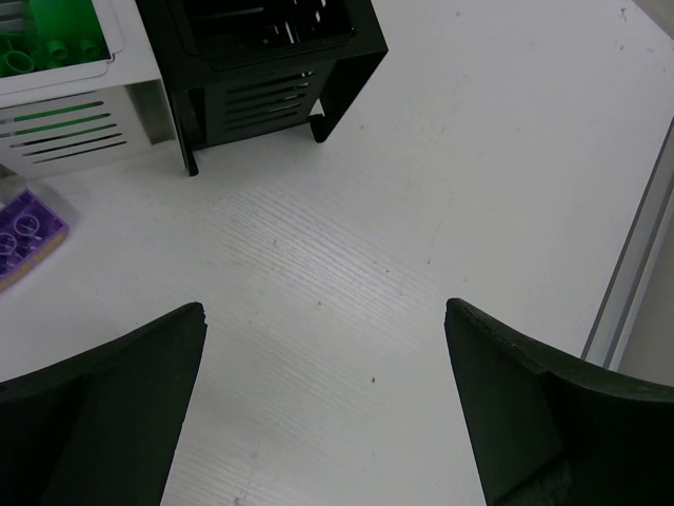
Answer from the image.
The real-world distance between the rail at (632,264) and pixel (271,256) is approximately 36.6 centimetres.
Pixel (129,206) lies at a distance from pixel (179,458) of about 17.4 centimetres.
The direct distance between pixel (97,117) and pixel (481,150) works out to 30.1 centimetres.
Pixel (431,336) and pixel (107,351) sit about 27.8 centimetres from each other.
